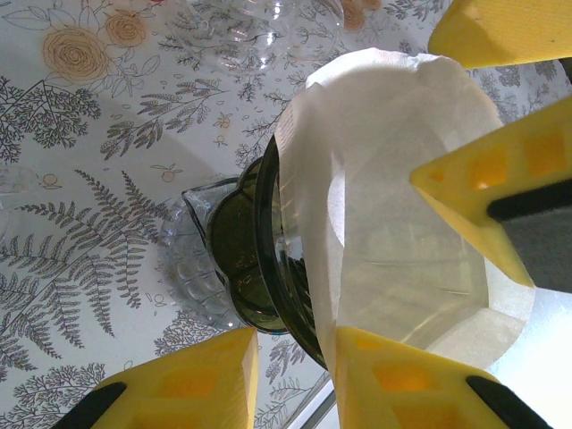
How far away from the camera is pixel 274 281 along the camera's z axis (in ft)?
0.320

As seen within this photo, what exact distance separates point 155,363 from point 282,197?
0.052m

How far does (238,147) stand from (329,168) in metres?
0.209

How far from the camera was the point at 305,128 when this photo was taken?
0.305ft

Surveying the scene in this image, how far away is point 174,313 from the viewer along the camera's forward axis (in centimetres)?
24.3

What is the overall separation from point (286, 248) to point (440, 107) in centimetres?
7.7

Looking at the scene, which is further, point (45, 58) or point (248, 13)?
point (248, 13)

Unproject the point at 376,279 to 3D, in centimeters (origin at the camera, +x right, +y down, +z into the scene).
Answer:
(3.6, 2.6, 14.1)

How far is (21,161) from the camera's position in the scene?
0.716 feet

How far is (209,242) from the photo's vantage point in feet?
0.531

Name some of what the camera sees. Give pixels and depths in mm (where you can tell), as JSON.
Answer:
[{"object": "coffee filter", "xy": [393, 179], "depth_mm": 136}, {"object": "clear glass server", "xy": [192, 259]}, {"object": "dark green dripper", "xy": [269, 224], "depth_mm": 98}]

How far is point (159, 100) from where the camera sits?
0.262 meters

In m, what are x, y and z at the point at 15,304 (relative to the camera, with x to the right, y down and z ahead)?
(-0.163, 0.053, 0.206)

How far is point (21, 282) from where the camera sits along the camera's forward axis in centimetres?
20.9

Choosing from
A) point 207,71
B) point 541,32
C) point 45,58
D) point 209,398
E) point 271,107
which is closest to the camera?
point 209,398

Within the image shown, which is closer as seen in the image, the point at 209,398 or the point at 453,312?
the point at 209,398

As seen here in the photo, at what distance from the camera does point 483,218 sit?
7.3 centimetres

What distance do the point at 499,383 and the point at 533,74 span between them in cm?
58.4
